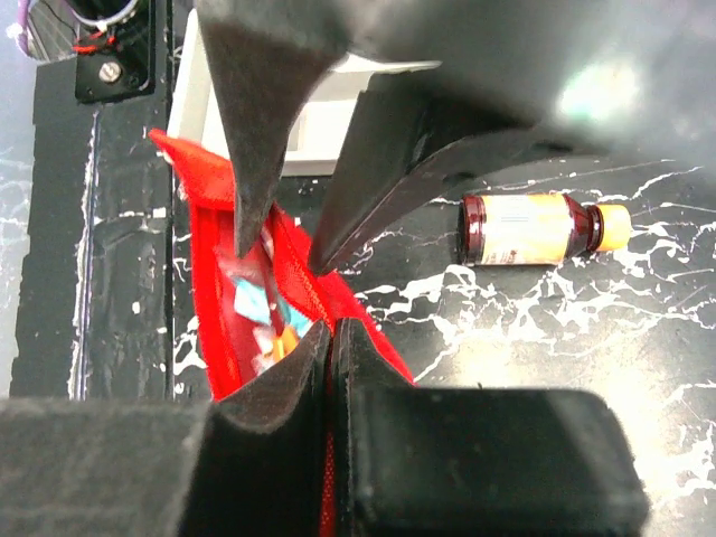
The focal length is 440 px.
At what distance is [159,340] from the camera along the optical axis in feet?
1.03

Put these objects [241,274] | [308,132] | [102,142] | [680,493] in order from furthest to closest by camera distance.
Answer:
[102,142] > [308,132] > [680,493] > [241,274]

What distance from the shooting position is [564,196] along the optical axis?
264mm

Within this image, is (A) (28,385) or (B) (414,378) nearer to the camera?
(B) (414,378)

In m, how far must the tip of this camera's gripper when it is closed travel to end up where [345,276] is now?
0.16

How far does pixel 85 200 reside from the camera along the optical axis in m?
0.35

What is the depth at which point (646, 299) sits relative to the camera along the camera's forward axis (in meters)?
0.28

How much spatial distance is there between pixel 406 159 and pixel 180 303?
250 millimetres

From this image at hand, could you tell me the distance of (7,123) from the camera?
0.39 m

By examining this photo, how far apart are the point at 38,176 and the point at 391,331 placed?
32.1cm

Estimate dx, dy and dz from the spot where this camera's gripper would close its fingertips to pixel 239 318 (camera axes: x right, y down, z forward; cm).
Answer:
(-4.4, 0.3, 4.5)

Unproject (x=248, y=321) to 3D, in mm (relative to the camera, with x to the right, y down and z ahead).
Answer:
(-49, 22, 194)

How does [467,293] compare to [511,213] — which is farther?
[467,293]

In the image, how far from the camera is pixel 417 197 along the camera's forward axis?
0.13 m

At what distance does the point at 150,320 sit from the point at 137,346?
0.02 meters

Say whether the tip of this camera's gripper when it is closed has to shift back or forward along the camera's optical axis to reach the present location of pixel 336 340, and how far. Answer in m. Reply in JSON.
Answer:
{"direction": "back", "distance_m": 0.024}

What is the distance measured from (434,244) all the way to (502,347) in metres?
0.08

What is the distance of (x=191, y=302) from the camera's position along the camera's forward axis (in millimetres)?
316

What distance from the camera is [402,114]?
12.5 centimetres

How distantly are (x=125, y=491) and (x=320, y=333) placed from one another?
0.306ft

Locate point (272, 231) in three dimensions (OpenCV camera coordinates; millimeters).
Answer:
(-33, -16, 170)

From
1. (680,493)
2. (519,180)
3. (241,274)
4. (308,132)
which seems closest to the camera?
(241,274)

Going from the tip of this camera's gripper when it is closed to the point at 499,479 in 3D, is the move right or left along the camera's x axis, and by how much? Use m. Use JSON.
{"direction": "right", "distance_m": 0.018}

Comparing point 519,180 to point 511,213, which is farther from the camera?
point 519,180

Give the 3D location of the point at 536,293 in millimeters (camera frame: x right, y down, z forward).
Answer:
(116, 14, 288)

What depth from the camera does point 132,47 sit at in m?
0.39
